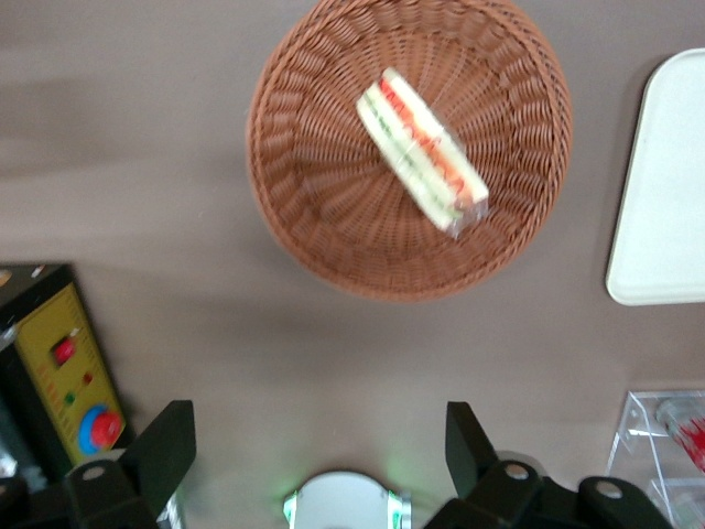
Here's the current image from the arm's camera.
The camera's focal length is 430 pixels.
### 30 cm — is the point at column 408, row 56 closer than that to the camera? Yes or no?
no

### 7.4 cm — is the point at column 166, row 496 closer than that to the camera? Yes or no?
no

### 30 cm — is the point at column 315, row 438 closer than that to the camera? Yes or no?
no

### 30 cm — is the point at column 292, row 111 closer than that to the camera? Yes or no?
no

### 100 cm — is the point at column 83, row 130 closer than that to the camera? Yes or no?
yes

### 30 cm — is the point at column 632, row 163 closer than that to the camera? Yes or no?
no

